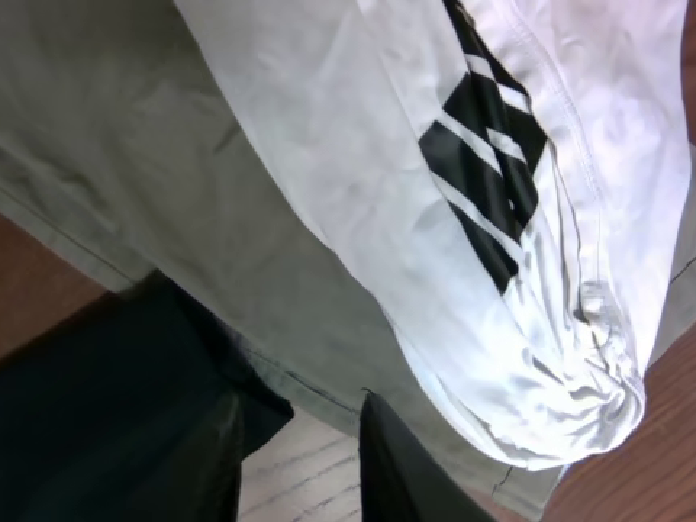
In camera coordinates, the white garment @ (495, 218) has a depth of 9.8 in.
From the camera's viewpoint, the closer of the spot at pixel (453, 28) and the spot at pixel (596, 308) is the spot at pixel (453, 28).
Measured from the camera, the spot at pixel (119, 225) is 8.7 in away.
A string stretched from the spot at pixel (453, 28) to the white garment @ (495, 218) would measure 3.8 in.
